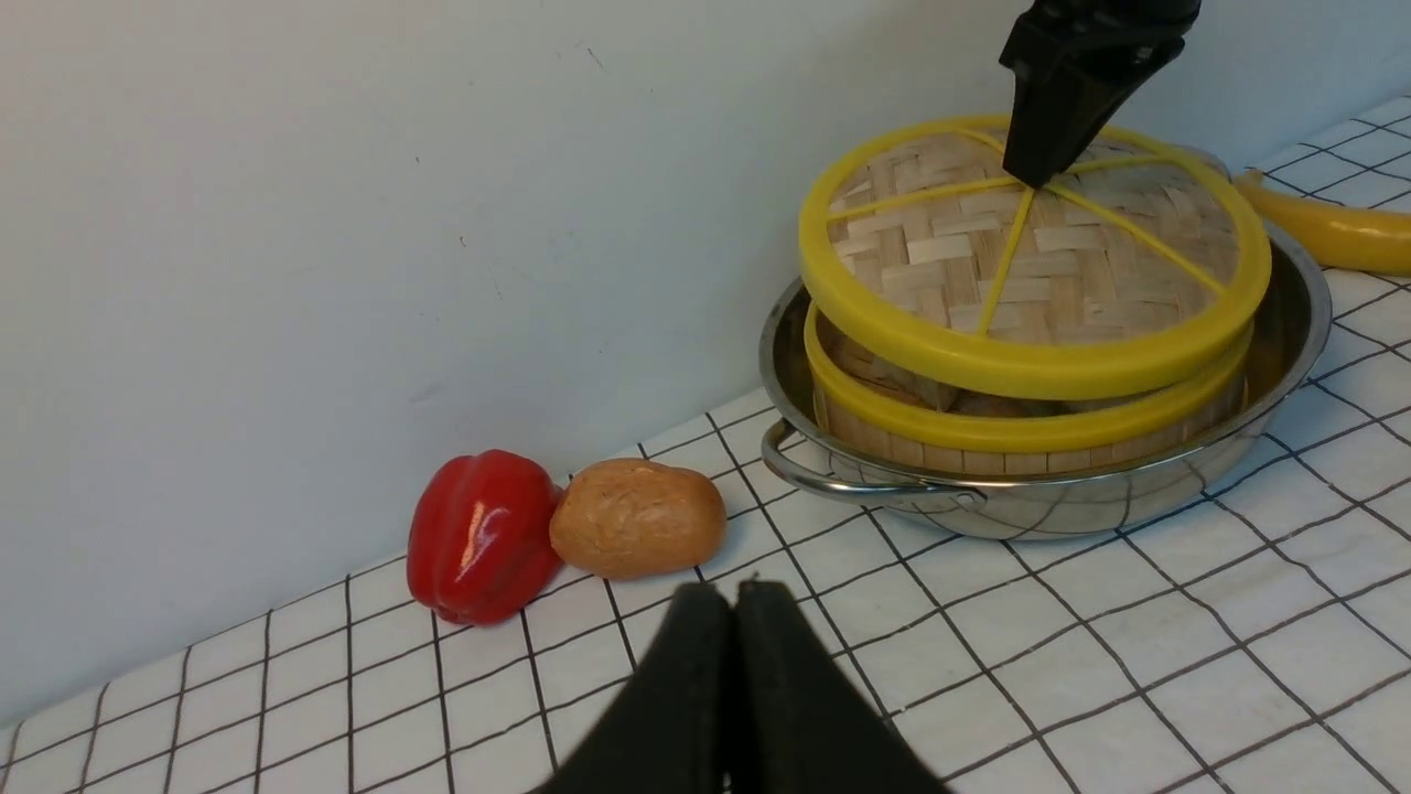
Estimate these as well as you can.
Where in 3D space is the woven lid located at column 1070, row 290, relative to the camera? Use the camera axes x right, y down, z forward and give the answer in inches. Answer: (6.4, -2.1, 17.6)
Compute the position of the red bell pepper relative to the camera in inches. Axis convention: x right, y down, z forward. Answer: (-4.6, 3.1, 20.2)
